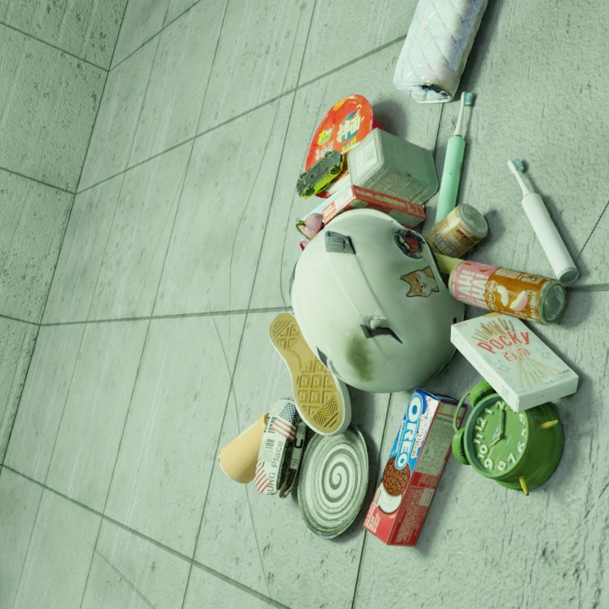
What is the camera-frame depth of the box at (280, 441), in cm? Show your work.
Edges: (291, 398), (269, 495)
True size across the line of sight ≈ 16.3 cm
Size in the image = sqrt((291 - 269)^2 + (495 - 398)^2) = 99 px
Focal length ≈ 780 px
Distance from the camera = focal length * true size / size in the image = 780 * 16.3 / 99 = 128.4 cm
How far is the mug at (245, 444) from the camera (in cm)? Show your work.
Edges: (264, 413), (248, 482)
True size across the line of sight ≈ 12.5 cm
Size in the image = sqrt((264 - 248)^2 + (482 - 413)^2) = 71 px
Distance from the camera = focal length * true size / size in the image = 780 * 12.5 / 71 = 137.3 cm
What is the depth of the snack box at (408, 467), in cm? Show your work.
Edges: (443, 396), (385, 544)
True size across the line of sight ≈ 21.4 cm
Size in the image = sqrt((443 - 385)^2 + (544 - 396)^2) = 159 px
Distance from the camera = focal length * true size / size in the image = 780 * 21.4 / 159 = 105.0 cm
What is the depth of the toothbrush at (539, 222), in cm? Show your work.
Edges: (510, 160), (572, 283)
True size across the line of sight ≈ 17.9 cm
Size in the image = sqrt((572 - 510)^2 + (283 - 160)^2) = 138 px
Distance from the camera = focal length * true size / size in the image = 780 * 17.9 / 138 = 101.2 cm
